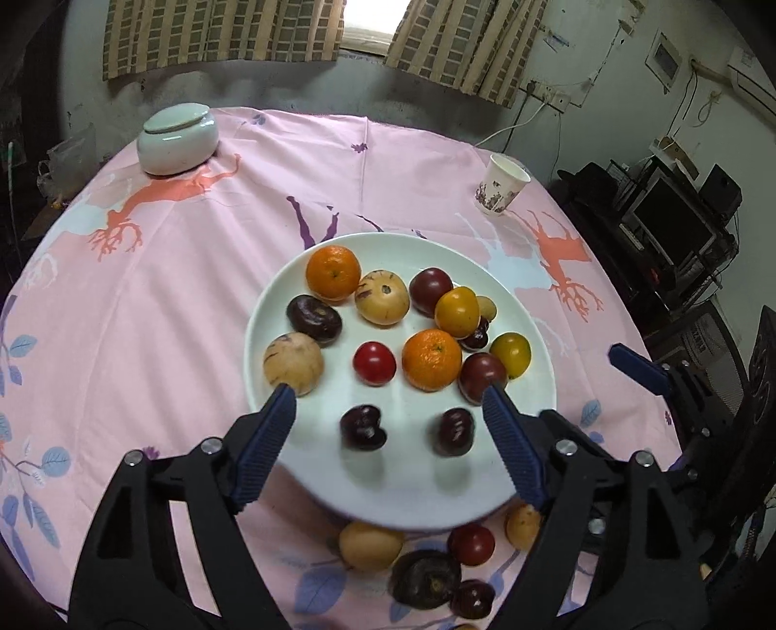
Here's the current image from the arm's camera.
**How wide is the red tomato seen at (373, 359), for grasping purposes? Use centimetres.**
3.3 centimetres

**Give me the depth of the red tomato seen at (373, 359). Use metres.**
0.206 metres

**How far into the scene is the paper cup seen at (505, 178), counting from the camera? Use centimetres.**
38.3 centimetres

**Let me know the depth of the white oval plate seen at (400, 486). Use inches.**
7.1 inches

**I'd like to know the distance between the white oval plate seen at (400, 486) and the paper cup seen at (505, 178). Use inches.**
16.0 inches

